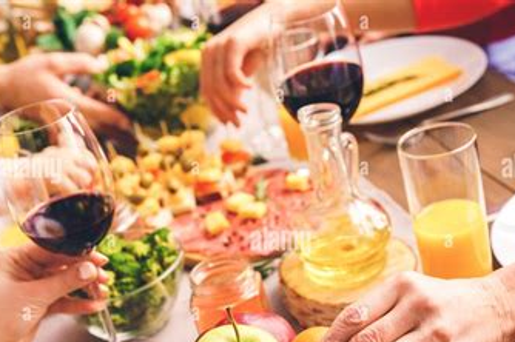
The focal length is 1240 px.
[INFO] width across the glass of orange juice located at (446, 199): 65 millimeters
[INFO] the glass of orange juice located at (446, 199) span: 133 millimeters
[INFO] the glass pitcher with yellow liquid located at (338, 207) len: 165 millimeters
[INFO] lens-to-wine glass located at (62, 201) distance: 1009 millimeters
